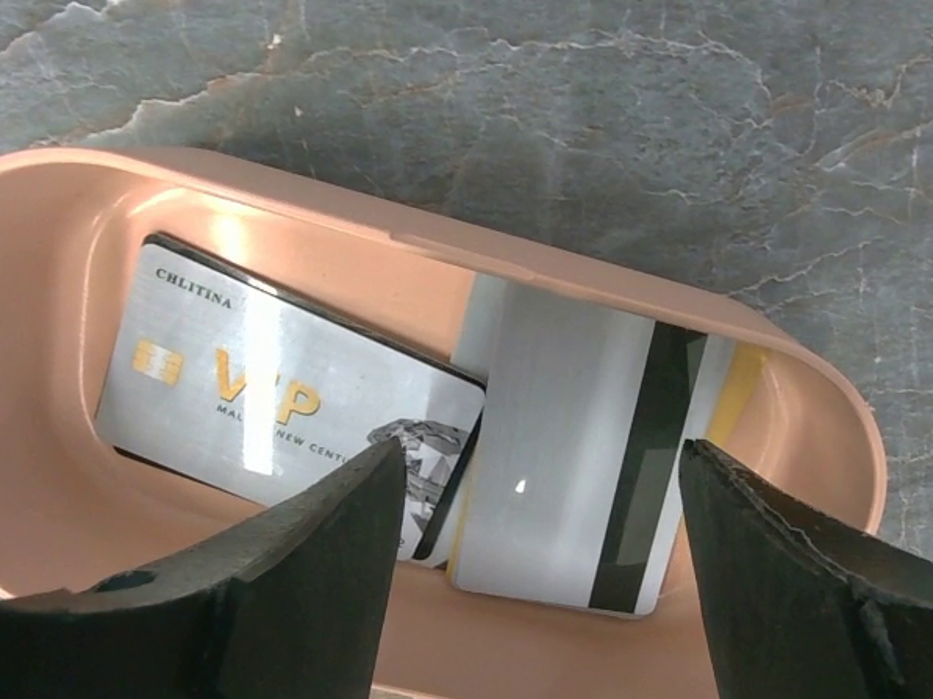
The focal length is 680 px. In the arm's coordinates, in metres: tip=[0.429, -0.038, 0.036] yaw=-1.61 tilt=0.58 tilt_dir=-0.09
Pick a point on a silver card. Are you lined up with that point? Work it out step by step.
Silver card: pixel (255, 390)
Spot straight below the gripper: (539, 427)
Offset right in the picture ≈ -0.068 m
Offset up in the picture ≈ 0.009 m
Picture right, in the arm's axes = (cos(yaw), sin(yaw)) = (cos(-1.61), sin(-1.61)) = (-0.039, -0.999)
Picture up, in the arm's axes = (-sin(yaw), cos(yaw)) = (0.999, -0.039)
Move = offset right × picture right + offset up × picture up = -0.068 × (-0.039, -0.999) + 0.009 × (0.999, -0.039) = (0.012, 0.068) m
Goal = tip + move = (0.429, -0.038) + (0.012, 0.068) = (0.441, 0.030) m
Length of the move = √(0.012² + 0.068²) = 0.069 m
Lined up (within 0.02 m)? 0.069 ≥ 0.02, so no
